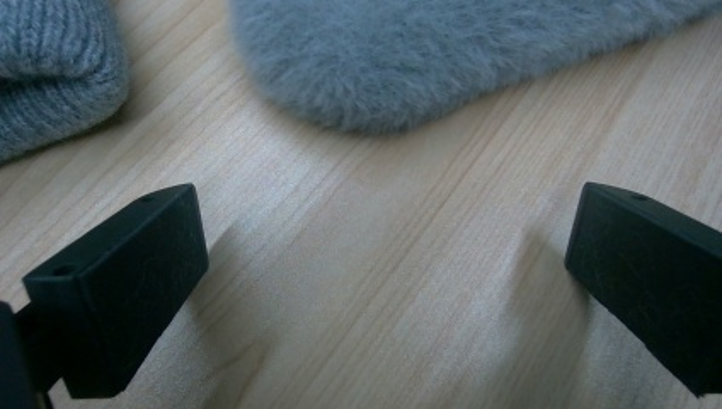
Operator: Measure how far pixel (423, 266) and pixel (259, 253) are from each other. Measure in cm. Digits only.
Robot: 4.2
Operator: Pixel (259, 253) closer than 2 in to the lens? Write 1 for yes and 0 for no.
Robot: 0
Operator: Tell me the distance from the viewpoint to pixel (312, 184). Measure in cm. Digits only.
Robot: 10.3
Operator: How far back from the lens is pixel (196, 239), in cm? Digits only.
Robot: 8.0
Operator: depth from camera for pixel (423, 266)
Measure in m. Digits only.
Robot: 0.094
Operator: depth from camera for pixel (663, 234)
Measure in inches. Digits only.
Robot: 2.4
